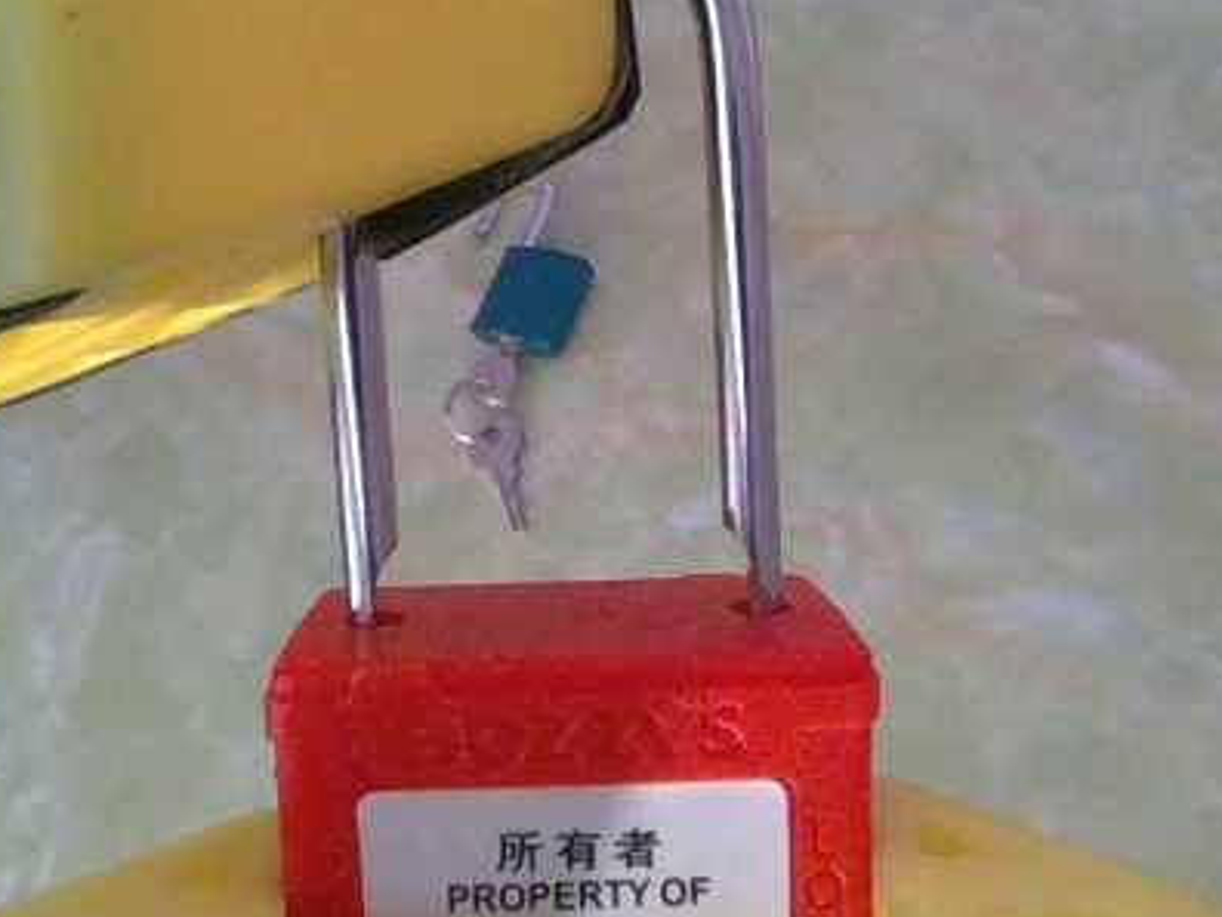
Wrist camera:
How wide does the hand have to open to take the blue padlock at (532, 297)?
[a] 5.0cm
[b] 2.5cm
b
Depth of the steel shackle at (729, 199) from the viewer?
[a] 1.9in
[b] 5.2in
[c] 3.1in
c
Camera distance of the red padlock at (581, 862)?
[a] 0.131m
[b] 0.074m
b
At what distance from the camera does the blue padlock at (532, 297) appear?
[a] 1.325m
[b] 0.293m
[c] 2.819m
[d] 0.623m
b
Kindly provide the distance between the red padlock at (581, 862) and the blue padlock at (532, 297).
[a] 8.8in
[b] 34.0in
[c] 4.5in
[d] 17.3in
a
